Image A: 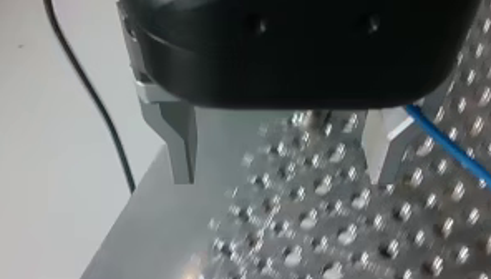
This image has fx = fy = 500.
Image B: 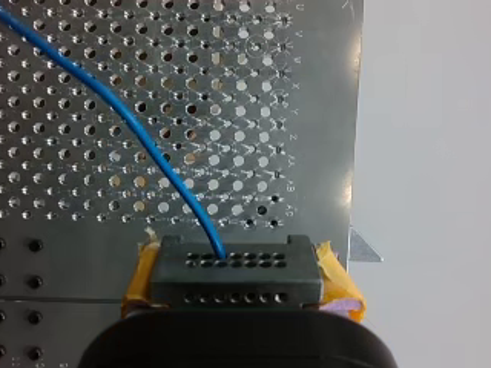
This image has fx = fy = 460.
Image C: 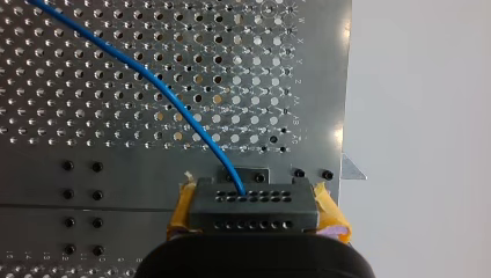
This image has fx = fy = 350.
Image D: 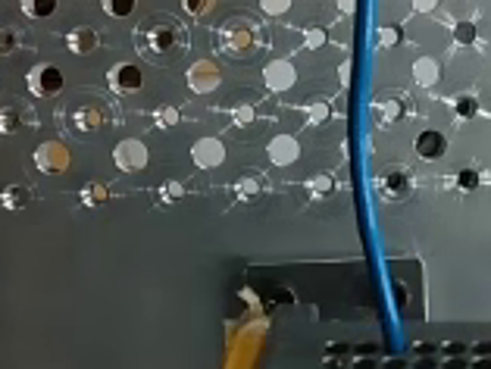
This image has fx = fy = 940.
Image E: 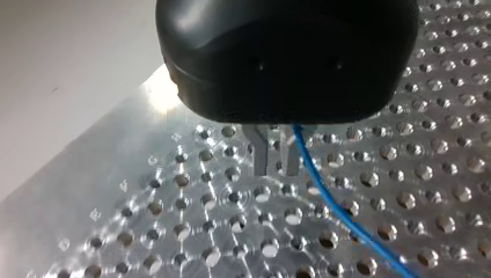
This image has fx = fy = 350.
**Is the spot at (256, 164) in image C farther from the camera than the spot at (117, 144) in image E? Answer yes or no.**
Yes

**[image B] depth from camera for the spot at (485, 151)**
About 39.2cm

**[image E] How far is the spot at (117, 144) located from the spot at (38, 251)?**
About 6.9cm

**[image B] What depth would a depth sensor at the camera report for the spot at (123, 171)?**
About 36.8cm

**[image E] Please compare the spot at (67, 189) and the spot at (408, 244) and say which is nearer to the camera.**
The spot at (408, 244)

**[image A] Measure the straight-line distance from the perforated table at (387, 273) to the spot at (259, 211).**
About 6.8cm

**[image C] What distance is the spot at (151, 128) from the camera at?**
About 36.1cm

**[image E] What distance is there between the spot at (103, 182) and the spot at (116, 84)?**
About 7.9cm

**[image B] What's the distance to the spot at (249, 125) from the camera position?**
About 37.0cm

